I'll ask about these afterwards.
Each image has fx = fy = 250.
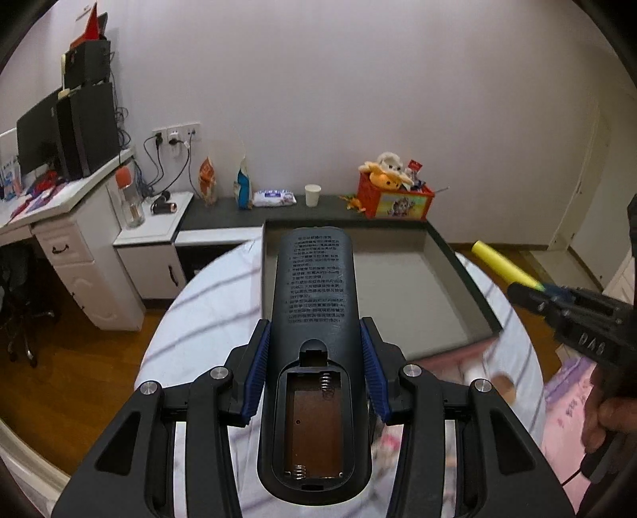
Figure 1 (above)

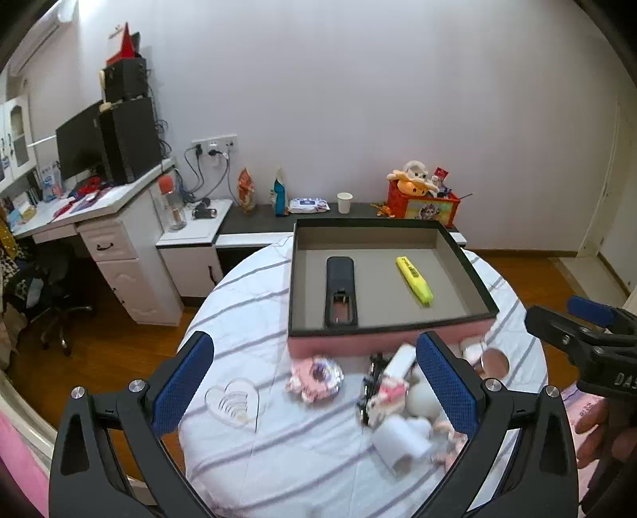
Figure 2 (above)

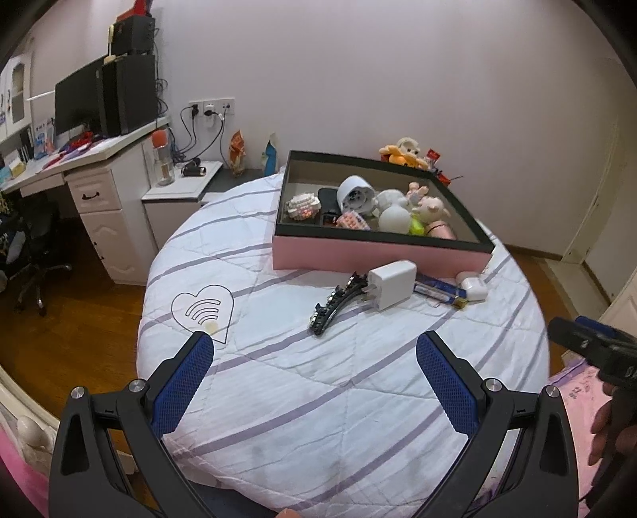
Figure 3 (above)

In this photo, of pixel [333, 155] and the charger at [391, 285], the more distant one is pixel [333, 155].
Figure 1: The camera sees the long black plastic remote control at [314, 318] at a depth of 111 mm.
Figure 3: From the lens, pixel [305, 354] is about 197 mm away.
